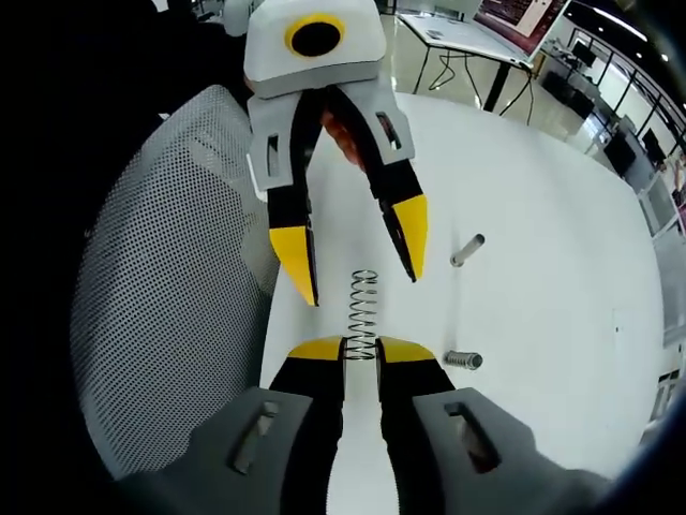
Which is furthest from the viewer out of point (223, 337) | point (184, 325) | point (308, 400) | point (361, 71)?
point (223, 337)

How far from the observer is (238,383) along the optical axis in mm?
201

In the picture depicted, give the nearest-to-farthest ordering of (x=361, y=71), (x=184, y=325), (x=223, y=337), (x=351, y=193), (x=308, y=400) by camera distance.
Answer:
(x=308, y=400) → (x=361, y=71) → (x=184, y=325) → (x=223, y=337) → (x=351, y=193)

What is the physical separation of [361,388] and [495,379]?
0.151 metres

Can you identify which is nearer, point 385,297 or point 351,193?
point 385,297

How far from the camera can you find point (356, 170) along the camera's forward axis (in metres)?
0.313

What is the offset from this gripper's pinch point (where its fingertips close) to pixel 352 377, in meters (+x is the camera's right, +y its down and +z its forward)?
(-0.003, 0.059, 0.066)

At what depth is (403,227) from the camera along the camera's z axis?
0.123 metres

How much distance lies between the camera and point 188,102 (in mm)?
138

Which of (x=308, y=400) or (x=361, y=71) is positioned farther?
(x=361, y=71)

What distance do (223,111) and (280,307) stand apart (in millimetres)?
218

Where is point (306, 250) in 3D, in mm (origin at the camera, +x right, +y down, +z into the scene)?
(-24, 1, 121)

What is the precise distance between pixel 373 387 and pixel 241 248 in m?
0.198

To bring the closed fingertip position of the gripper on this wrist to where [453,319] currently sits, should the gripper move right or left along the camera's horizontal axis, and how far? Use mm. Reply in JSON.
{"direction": "right", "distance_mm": 107}

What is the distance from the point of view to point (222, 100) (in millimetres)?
170

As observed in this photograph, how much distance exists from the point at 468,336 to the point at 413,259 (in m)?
0.153

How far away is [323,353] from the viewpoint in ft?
0.310

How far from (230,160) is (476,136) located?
1.419ft

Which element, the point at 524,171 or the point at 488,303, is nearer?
the point at 488,303

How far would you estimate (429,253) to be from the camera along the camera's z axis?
10.00 inches

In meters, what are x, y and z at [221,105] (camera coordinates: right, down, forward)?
(-0.134, -0.149, 0.172)

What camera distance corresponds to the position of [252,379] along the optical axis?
0.222 m

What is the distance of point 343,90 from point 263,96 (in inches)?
1.84

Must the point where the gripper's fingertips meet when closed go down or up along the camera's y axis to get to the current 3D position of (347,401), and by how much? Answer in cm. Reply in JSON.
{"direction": "down", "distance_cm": 8.2}

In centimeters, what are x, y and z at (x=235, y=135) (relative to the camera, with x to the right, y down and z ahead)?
(-12.5, -12.4, 20.2)

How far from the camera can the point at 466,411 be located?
5.0 cm

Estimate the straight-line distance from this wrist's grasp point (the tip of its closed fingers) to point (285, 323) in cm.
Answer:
11.5
